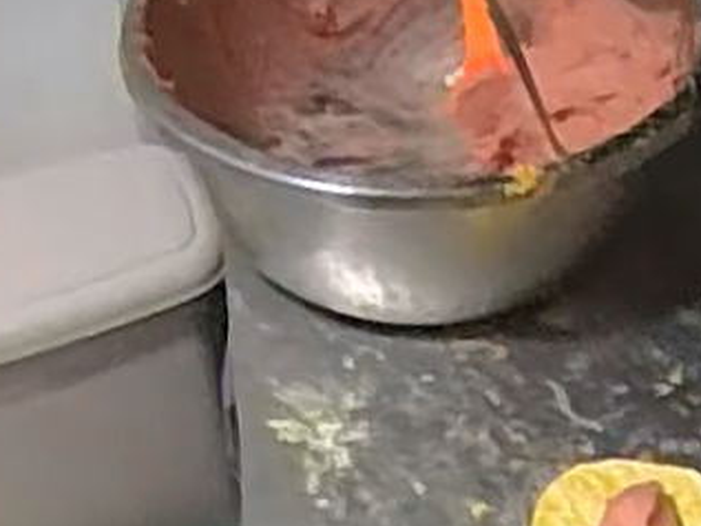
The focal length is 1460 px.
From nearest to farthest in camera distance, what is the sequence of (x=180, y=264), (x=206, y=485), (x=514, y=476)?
(x=514, y=476)
(x=180, y=264)
(x=206, y=485)

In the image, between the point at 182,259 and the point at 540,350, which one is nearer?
the point at 540,350

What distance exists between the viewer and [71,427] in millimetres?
1510

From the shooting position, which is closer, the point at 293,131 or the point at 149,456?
the point at 293,131

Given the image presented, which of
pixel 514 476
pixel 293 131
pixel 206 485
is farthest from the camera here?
pixel 206 485

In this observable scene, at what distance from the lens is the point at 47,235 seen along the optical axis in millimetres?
1472

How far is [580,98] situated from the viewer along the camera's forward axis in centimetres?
74.4

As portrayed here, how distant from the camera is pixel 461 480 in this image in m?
0.640

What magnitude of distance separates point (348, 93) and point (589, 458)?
0.301m

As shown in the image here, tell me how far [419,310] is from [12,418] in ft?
3.091

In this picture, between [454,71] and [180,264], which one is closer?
[454,71]

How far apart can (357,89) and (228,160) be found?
0.822 ft

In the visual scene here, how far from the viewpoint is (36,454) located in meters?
1.534

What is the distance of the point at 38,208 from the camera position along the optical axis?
146.6 cm

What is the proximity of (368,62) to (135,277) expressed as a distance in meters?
0.517

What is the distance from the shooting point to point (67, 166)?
1.443 meters

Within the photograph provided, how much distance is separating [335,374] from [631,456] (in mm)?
143

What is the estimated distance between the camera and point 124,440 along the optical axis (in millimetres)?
1477

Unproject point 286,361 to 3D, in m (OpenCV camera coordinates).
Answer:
(-0.031, 0.047, 0.707)

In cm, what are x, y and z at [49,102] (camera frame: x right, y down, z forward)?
(-30.9, -16.5, 149.3)

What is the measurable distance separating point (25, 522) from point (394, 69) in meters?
0.889

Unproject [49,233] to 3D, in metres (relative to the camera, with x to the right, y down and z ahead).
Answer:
(-0.302, -0.031, 1.469)

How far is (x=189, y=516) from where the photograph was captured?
1.470m
